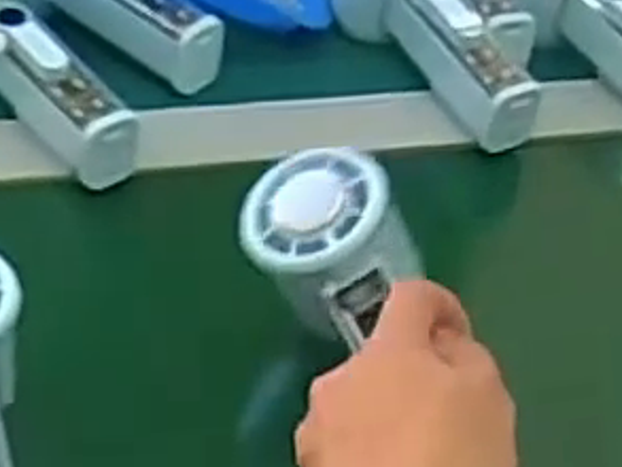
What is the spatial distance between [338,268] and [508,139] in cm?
17.6

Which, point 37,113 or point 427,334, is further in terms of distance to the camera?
point 37,113

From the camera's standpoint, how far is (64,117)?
0.594 m

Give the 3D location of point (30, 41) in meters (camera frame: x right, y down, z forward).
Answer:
(-0.129, -0.088, 0.615)

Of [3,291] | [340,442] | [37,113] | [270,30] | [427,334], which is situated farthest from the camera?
[270,30]

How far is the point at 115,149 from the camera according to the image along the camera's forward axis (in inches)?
23.46

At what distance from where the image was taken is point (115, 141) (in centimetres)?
59.1

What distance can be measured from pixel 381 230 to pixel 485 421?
0.383 ft

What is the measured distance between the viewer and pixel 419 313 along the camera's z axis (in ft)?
1.466

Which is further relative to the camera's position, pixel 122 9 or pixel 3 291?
pixel 122 9

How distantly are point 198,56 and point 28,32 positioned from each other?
0.269ft

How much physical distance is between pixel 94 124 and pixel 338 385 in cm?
21.7

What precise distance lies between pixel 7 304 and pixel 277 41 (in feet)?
0.875

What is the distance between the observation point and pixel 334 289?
495 millimetres

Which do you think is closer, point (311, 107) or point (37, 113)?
point (37, 113)

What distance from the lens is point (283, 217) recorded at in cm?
50.0

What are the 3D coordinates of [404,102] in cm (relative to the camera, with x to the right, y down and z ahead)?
(4.8, -6.7, 68.2)

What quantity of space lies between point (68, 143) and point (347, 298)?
0.176m

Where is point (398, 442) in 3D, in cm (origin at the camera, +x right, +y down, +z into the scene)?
(2.6, 6.2, 38.4)

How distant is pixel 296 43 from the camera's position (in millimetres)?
707

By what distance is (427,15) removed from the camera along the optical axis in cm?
66.1

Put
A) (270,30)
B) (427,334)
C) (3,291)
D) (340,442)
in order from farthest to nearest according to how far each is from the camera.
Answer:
(270,30) > (3,291) > (427,334) > (340,442)

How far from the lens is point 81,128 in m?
0.590
